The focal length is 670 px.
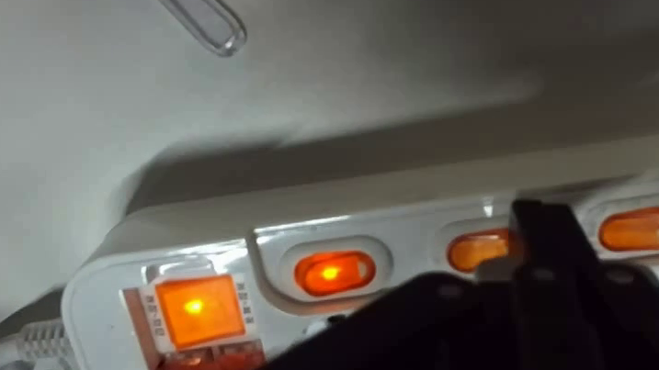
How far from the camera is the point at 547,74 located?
0.656ft

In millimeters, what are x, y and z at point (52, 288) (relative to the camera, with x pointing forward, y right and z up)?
(238, -90, -34)

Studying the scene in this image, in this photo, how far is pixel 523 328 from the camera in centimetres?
10.1

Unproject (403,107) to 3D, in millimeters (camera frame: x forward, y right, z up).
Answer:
(207, 23, 24)

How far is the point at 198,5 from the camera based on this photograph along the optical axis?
0.657 ft

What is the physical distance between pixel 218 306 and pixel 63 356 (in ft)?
0.21

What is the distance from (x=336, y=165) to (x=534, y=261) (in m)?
0.10

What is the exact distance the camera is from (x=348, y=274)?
0.19m

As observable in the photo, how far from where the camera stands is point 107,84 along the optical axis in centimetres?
21.1

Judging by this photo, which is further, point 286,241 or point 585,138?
point 585,138

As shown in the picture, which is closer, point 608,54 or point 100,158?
point 608,54

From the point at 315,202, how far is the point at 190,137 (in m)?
0.05

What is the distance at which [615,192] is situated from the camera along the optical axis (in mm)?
171

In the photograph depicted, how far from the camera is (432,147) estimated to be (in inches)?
8.31

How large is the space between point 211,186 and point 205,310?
0.04m

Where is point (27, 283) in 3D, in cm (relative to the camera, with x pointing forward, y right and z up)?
(23.8, -9.8, -3.2)

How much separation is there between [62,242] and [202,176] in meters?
0.05

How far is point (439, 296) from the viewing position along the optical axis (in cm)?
11.6

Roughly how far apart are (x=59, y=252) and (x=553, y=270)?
0.551 ft

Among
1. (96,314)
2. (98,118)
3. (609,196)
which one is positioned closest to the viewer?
(609,196)

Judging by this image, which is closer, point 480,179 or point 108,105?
point 480,179

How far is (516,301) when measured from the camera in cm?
11.5

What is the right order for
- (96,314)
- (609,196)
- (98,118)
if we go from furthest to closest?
1. (98,118)
2. (96,314)
3. (609,196)
